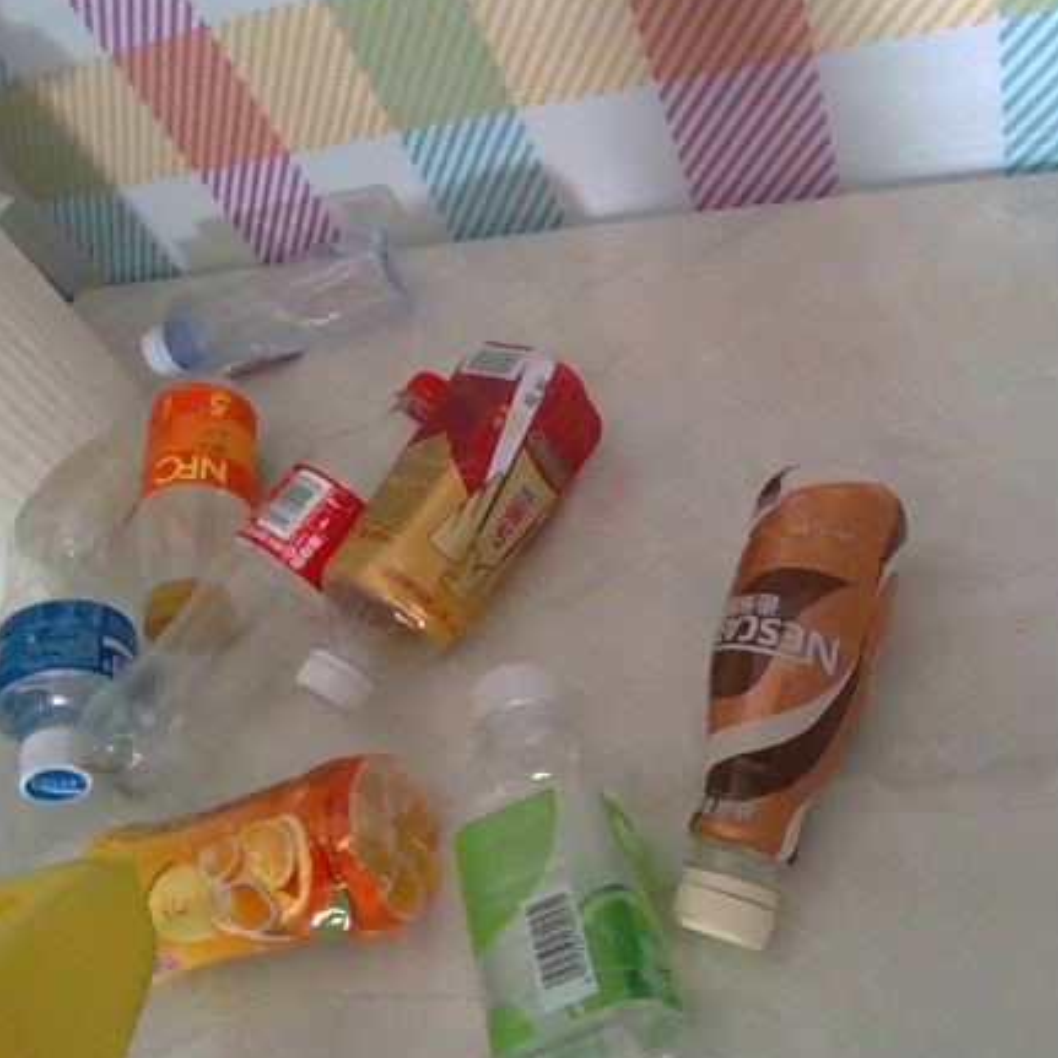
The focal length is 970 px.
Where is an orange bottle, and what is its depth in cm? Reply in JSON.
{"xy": [266, 857], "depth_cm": 33.6}
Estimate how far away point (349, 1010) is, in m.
0.356
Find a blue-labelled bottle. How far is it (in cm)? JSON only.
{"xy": [45, 661], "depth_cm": 44.4}
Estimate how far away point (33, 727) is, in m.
0.439
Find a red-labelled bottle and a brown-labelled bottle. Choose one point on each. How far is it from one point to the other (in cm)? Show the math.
Red-labelled bottle: pixel (246, 602), depth ≈ 45.3 cm
Brown-labelled bottle: pixel (791, 673), depth ≈ 31.8 cm
Offset in the image plane ≈ 23.1 cm
Depth offset = 45.3 - 31.8 = 13.5 cm
Distance = √(offset in the image plane² + depth offset²) = √(23.1² + 13.5²) = 26.8 cm
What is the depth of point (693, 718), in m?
0.379
